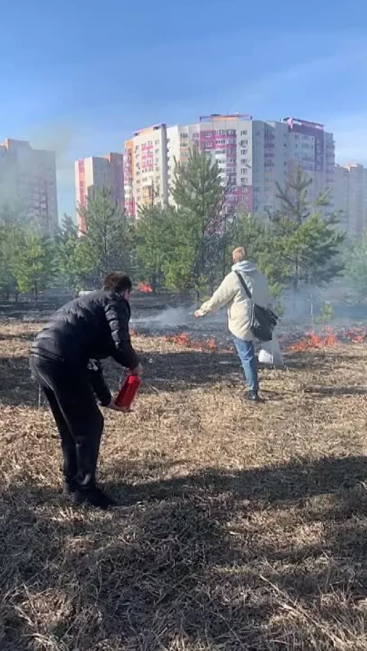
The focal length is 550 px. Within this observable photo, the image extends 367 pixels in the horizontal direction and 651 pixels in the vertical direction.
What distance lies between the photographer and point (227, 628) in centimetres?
212

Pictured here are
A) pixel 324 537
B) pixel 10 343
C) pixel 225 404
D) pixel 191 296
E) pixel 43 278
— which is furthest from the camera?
pixel 43 278

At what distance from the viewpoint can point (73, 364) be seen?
3.01m

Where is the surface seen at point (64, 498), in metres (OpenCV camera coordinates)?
(-0.70, 1.02, 3.23)

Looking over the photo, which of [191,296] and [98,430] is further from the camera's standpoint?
[191,296]

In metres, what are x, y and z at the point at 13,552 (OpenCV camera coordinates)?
(-0.82, 1.10, 2.65)

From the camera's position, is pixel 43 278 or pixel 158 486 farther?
pixel 43 278

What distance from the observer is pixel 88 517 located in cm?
299

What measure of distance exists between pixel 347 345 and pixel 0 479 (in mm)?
7513

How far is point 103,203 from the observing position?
837 inches

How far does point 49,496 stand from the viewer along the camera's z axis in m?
3.26

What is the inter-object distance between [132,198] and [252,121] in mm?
15284

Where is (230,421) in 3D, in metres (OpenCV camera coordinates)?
(0.42, 0.85, 4.87)

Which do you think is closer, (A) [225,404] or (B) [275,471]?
(B) [275,471]

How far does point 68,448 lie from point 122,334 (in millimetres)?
777

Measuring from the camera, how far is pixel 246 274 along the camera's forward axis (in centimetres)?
573

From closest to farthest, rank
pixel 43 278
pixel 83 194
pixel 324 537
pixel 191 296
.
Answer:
pixel 324 537
pixel 191 296
pixel 43 278
pixel 83 194

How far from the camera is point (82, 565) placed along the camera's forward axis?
250 centimetres

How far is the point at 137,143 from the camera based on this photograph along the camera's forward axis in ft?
176

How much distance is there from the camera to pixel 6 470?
12.0 feet

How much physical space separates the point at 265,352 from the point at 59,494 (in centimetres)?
378

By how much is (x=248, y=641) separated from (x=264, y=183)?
56179 millimetres

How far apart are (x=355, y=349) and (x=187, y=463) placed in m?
6.28
